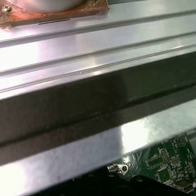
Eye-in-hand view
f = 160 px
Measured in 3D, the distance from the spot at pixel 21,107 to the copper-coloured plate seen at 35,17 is 22 centimetres.
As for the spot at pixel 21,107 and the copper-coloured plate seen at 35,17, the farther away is the copper-coloured plate seen at 35,17.
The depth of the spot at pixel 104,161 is 3 centimetres.
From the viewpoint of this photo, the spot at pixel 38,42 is 21 centimetres away.
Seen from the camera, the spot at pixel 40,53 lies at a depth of 21 centimetres.
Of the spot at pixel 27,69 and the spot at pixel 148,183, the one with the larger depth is the spot at pixel 27,69.
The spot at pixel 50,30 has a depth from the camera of 22 centimetres.
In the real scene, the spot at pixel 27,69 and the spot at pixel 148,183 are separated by 18 centimetres, point to point.
